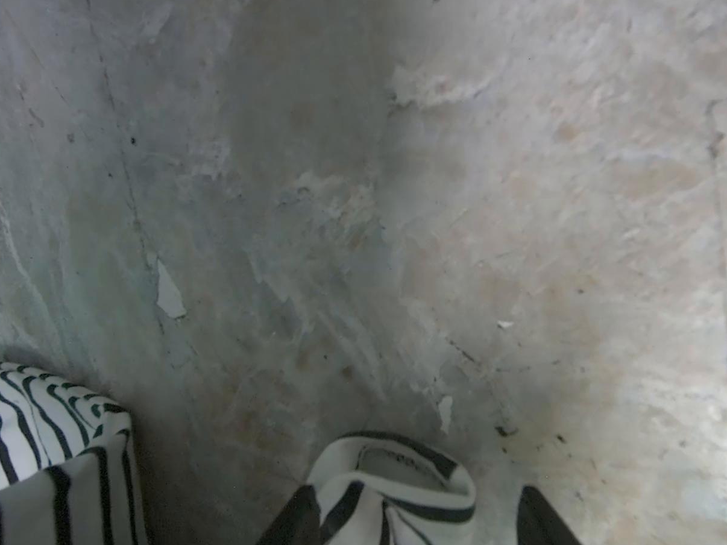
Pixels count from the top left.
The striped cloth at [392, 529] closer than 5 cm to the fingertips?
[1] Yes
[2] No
[1]
